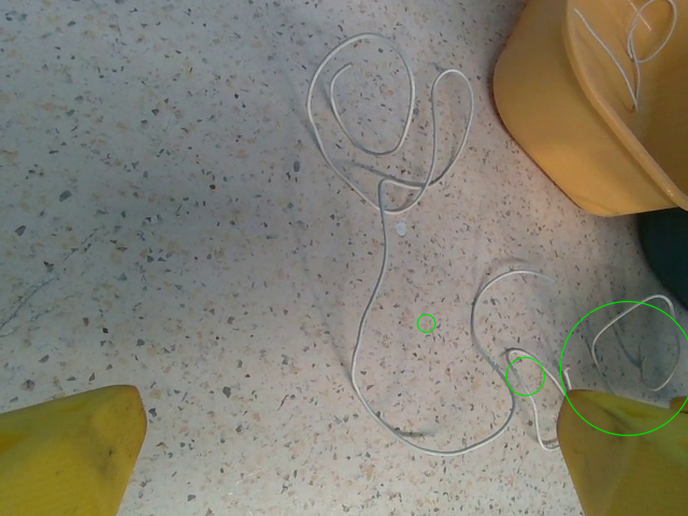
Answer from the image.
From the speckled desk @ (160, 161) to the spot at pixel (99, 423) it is 12.0 cm.
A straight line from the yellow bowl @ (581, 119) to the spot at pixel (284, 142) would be 15.9 cm long.
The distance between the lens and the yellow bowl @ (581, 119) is 22.3 cm.
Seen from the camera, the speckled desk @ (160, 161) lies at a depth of 17.1 cm.
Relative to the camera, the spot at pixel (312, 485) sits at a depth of 17.8 cm.
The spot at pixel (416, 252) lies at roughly 22.3 cm from the camera.
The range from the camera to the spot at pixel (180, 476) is 15.6 cm.
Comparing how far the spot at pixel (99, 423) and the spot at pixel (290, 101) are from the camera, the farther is the spot at pixel (290, 101).
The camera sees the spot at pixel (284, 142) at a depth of 19.8 cm.
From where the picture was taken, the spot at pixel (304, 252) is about 19.4 cm away.
